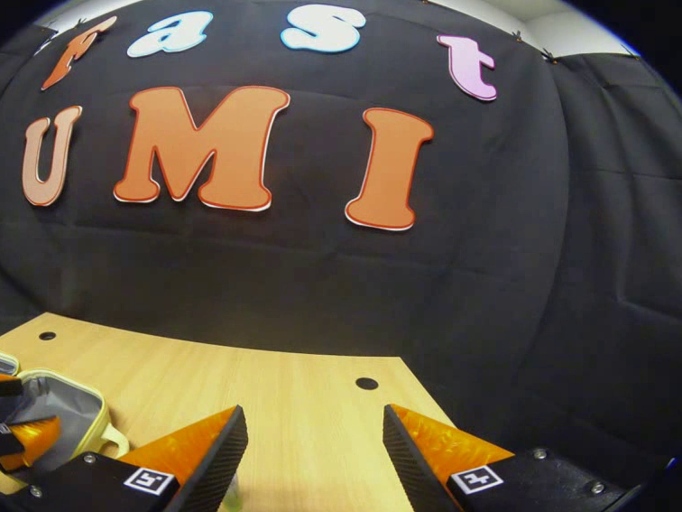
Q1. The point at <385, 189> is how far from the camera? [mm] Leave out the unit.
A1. 624

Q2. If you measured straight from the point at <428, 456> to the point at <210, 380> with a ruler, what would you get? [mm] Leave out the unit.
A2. 572

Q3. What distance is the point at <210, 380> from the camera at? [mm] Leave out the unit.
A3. 517

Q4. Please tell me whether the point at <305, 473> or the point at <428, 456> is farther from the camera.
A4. point at <305, 473>

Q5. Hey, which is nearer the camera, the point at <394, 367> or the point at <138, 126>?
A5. point at <138, 126>

